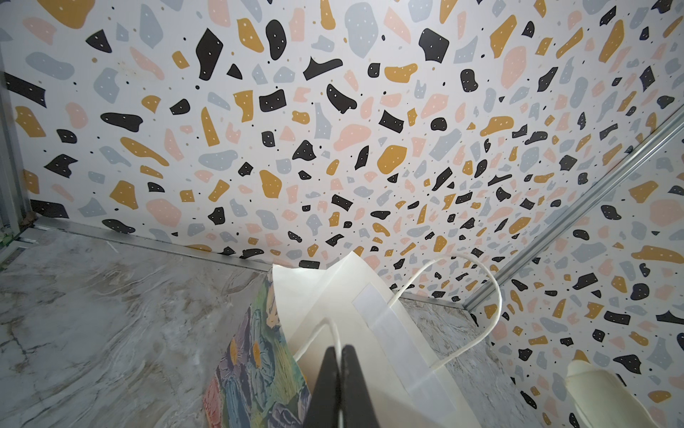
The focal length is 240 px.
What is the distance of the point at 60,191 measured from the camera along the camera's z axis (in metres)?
0.40

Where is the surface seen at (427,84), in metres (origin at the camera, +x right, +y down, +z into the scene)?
(0.163, -0.239, 0.433)

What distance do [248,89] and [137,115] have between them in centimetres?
16.9

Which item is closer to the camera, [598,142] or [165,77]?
[165,77]

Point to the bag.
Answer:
[259,370]

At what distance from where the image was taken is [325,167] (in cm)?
48.3

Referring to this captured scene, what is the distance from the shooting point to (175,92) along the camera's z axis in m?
0.36

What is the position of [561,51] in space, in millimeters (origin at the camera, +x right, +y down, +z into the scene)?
(425, -309, 454)

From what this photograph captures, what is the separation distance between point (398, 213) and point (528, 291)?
564 millimetres

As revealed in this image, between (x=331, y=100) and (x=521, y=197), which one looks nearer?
(x=331, y=100)

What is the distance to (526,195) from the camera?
0.66 metres

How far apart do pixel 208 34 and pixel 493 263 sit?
0.94 meters

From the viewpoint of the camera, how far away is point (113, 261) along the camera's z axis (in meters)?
0.41

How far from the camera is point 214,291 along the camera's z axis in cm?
45.9

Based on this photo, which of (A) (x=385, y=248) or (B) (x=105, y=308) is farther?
(A) (x=385, y=248)

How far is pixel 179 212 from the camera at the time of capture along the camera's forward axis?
0.47m

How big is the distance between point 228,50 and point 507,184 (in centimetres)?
67.5

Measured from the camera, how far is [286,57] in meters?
0.36
